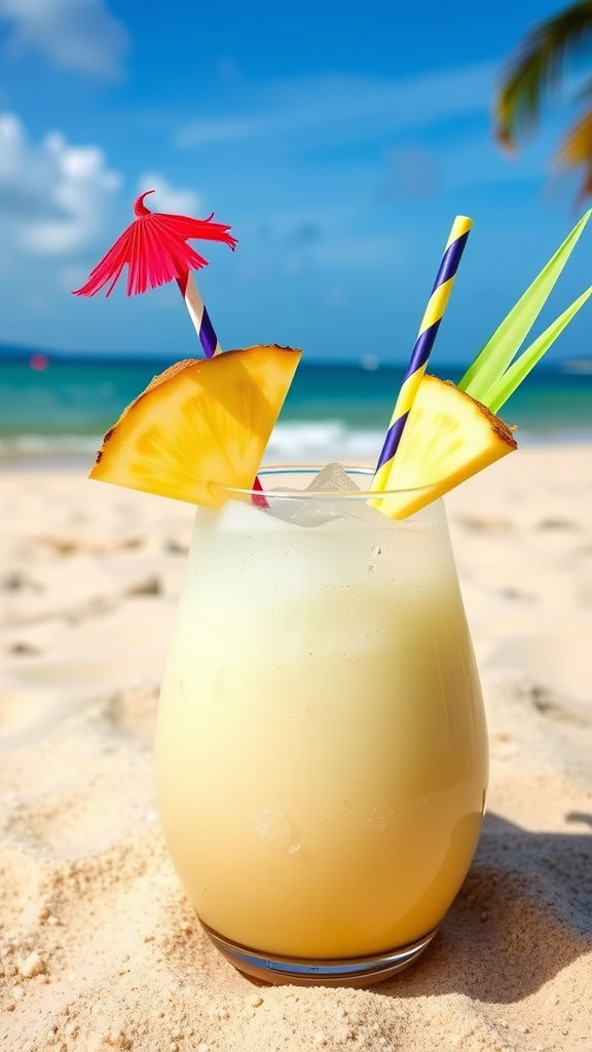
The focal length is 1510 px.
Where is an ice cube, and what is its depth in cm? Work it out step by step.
Pixel: (321, 506)
Opposite edges: (292, 522), (347, 475)
Apparent size = sqrt((347 - 292)^2 + (522 - 475)^2) = 72 px
Real size ≈ 1.8 cm
Depth = focal length * real size / apparent size = 1510 * 1.8 / 72 = 37.8 cm
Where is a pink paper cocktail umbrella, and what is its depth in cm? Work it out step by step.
Pixel: (162, 266)
Opposite edges: (134, 203), (266, 506)
Apparent size = sqrt((266 - 134)^2 + (506 - 203)^2) = 331 px
Real size ≈ 8.2 cm
Depth = focal length * real size / apparent size = 1510 * 8.2 / 331 = 37.4 cm
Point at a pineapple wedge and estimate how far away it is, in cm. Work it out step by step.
Pixel: (200, 426)
Opposite edges: (101, 481), (299, 359)
Apparent size = sqrt((299 - 101)^2 + (481 - 359)^2) = 233 px
Real size ≈ 5.7 cm
Depth = focal length * real size / apparent size = 1510 * 5.7 / 233 = 36.9 cm
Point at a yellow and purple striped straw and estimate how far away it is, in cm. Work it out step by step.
Pixel: (422, 348)
Opposite edges: (376, 489), (465, 216)
Apparent size = sqrt((465 - 376)^2 + (489 - 216)^2) = 287 px
Real size ≈ 7.4 cm
Depth = focal length * real size / apparent size = 1510 * 7.4 / 287 = 38.9 cm
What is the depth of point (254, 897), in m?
0.380
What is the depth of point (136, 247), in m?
0.374
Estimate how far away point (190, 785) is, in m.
0.388
